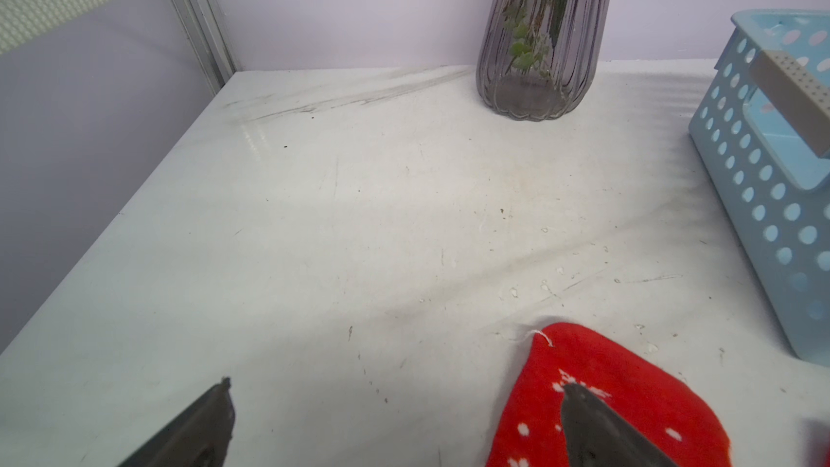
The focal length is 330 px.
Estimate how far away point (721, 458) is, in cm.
13.0
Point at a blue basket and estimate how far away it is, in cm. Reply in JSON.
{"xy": [786, 216], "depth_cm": 16.6}
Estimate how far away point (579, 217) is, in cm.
22.3
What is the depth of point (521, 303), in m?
0.187
